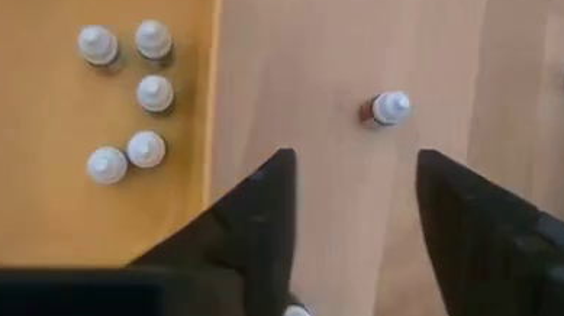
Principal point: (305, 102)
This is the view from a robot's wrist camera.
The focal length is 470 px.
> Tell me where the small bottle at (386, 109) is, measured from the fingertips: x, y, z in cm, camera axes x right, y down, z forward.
3.4, -1.4, 14.8
